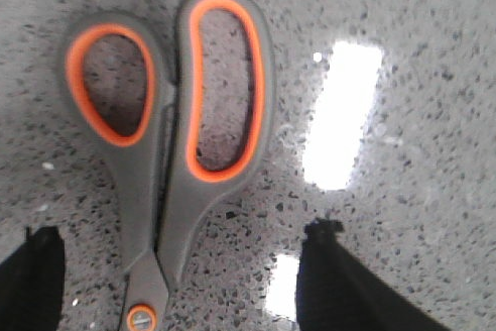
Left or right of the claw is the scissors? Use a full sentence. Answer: Measured against the claw, the scissors lies left.
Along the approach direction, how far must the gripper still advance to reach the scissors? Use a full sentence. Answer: Measured along the approach axis, the fingertips are short of the scissors by 0.063 meters.
